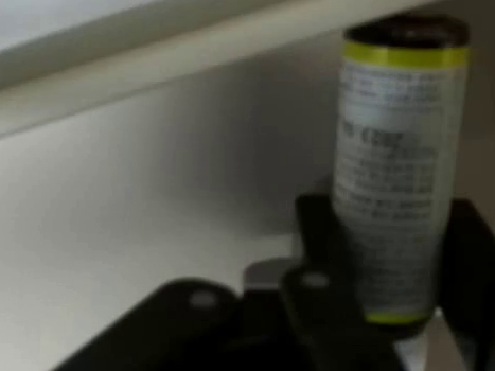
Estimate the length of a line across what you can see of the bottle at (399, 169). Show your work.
True span ~ 2.3 cm
Endpoints: (334, 163), (453, 175)
Apparent span = sqrt((453 - 334)**2 + (175 - 163)**2) = 120 px
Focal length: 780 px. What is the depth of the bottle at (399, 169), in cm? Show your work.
Depth = focal length * true span / apparent span = 780 * 2.3 / 120 = 14.9 cm
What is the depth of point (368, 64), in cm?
14.6
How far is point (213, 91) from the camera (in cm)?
16.6
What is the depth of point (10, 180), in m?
0.17
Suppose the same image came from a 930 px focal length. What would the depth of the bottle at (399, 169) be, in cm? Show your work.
Depth = focal length * true span / apparent span = 930 * 2.3 / 120 = 17.8 cm
